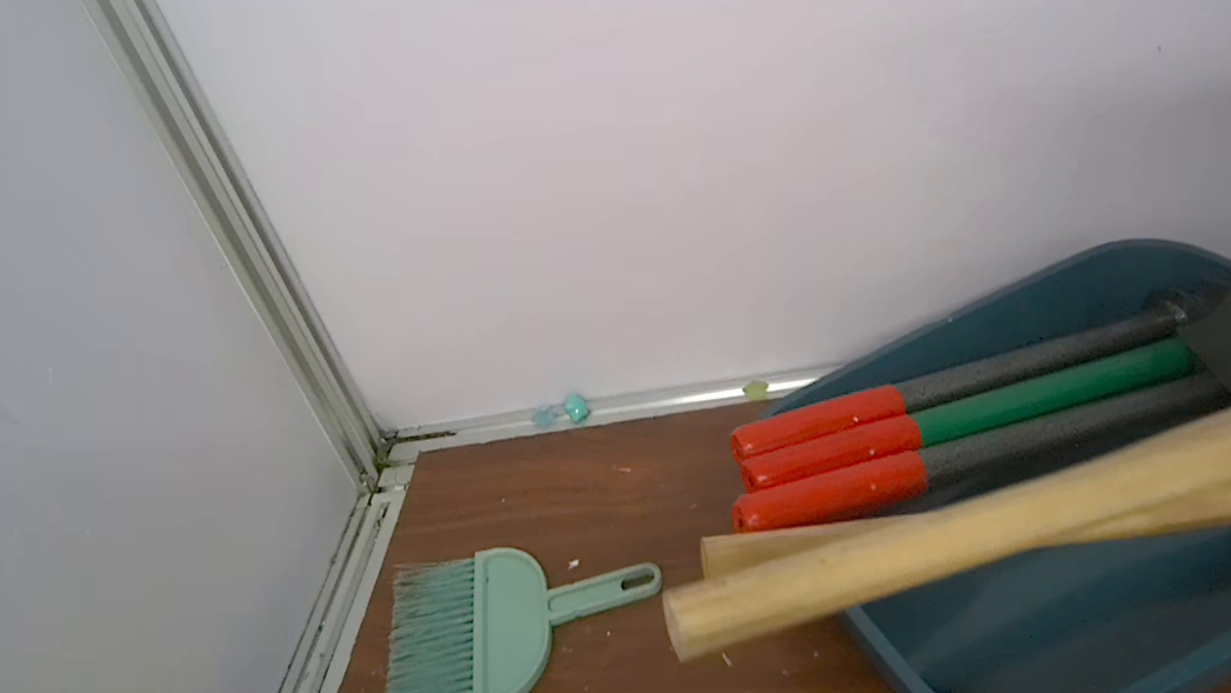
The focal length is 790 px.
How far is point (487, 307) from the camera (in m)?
0.664
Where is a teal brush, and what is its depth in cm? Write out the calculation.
Location: (474, 612)
Edges: (389, 660), (660, 574)
Span in pixels = √((660 - 389)² + (660 - 574)²) = 284 px
True span ≈ 19.0 cm
Depth = focal length · true span / span in pixels = 790 · 19.0 / 284 = 52.9 cm
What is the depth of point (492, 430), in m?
0.705
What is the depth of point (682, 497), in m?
0.586
